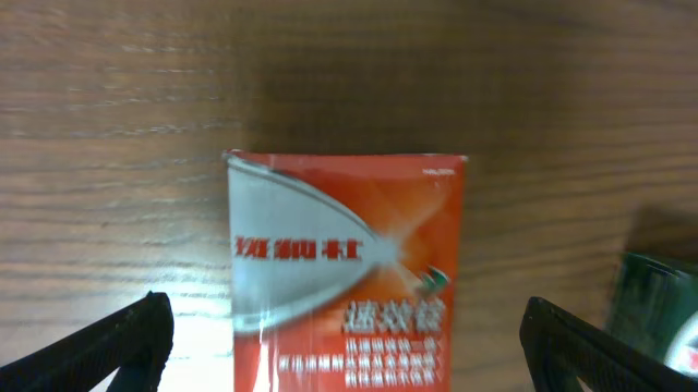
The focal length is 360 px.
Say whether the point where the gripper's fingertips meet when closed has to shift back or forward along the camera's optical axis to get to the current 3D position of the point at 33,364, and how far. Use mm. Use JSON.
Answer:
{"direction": "back", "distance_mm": 36}

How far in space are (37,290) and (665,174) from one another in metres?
0.248

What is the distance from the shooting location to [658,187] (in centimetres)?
14.4

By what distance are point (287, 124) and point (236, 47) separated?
0.103 feet

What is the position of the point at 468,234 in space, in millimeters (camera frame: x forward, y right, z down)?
(140, 48, 16)

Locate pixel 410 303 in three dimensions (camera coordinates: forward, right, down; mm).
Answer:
(101, 19, 31)

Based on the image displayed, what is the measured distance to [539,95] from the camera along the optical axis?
0.134 m

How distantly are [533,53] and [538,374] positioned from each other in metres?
0.110

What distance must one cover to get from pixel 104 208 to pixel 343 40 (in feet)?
0.342

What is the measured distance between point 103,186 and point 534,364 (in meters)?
0.146

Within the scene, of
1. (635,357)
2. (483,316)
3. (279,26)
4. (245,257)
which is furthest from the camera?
(483,316)

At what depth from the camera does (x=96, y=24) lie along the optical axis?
0.383 feet

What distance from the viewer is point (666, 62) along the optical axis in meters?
0.137

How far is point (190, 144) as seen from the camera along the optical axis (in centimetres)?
12.5

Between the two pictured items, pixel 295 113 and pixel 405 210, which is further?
pixel 295 113

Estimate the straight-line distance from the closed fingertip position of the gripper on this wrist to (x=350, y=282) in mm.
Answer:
11

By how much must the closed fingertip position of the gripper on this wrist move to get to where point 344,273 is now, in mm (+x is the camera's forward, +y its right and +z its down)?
(4, 0, -13)

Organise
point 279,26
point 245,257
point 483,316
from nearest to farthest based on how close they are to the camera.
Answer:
point 245,257 < point 279,26 < point 483,316

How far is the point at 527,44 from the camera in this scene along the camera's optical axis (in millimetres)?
131

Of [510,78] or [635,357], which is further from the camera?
[510,78]

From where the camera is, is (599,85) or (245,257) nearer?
(245,257)

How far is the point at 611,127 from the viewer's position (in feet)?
0.455

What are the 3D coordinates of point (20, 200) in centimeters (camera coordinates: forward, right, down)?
(12.3, -11.4, 0.2)

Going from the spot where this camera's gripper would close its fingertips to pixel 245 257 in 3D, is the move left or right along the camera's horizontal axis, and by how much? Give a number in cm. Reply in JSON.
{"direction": "left", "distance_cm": 2.7}

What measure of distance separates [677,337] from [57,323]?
0.737 feet

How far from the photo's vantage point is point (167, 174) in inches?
4.95

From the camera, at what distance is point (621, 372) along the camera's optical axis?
0.062 metres
